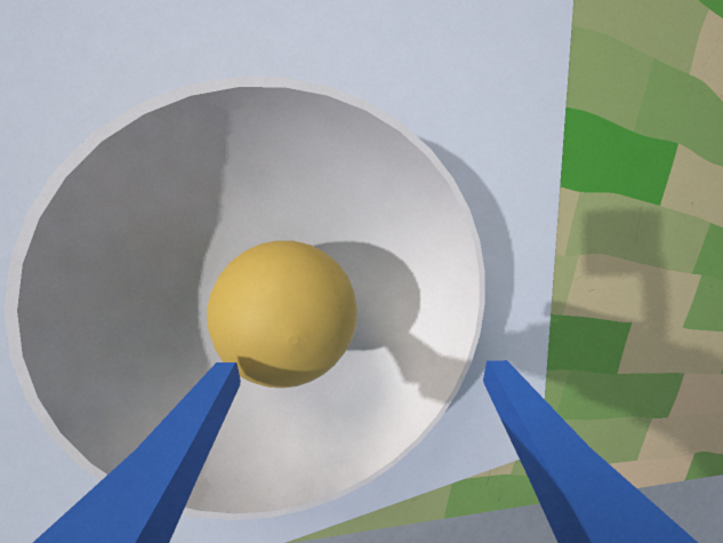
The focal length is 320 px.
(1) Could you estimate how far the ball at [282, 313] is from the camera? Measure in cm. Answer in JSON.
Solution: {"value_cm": 10.0}
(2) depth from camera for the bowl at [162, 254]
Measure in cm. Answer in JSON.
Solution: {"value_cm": 13.2}
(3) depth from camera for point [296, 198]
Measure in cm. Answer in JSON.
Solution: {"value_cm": 14.7}
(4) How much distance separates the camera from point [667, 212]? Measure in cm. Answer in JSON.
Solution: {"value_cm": 23.3}
